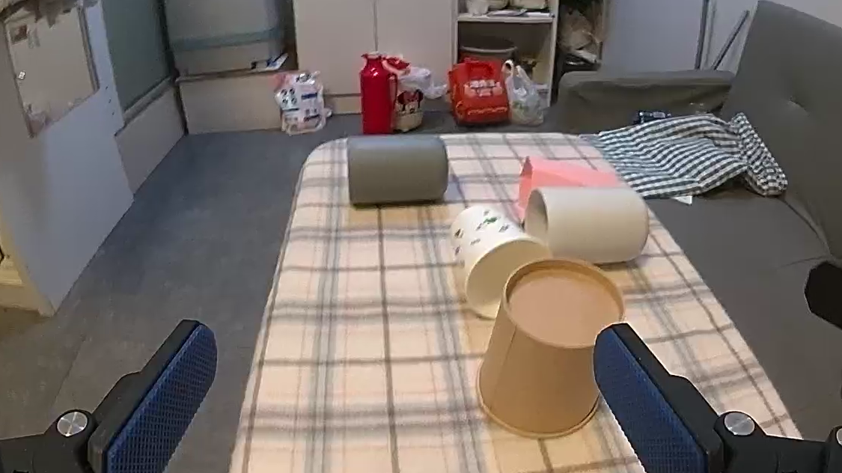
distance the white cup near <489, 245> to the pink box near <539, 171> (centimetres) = 13.3
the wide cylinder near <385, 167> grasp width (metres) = 0.068
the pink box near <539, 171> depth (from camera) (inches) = 16.8
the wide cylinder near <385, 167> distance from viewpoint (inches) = 18.1
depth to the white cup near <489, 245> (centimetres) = 32.8
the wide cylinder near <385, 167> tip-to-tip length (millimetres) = 100
